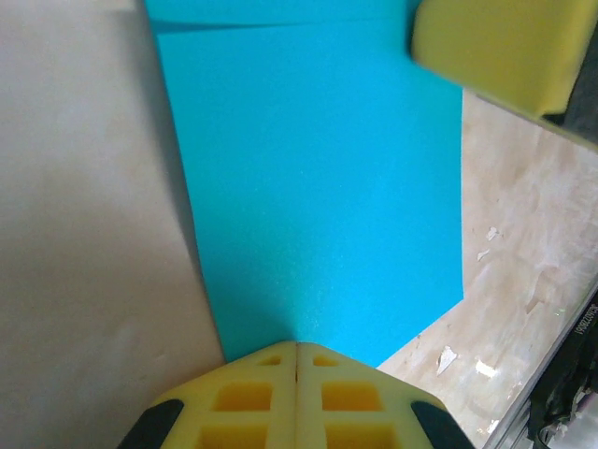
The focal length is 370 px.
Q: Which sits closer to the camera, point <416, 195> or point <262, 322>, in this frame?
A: point <262, 322>
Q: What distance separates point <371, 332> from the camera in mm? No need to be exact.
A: 113 mm
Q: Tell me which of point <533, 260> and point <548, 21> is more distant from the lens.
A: point <533, 260>
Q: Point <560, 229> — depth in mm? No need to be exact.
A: 218 mm
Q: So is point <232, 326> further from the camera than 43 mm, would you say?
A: yep
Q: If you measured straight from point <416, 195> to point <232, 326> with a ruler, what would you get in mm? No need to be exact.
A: 68 mm
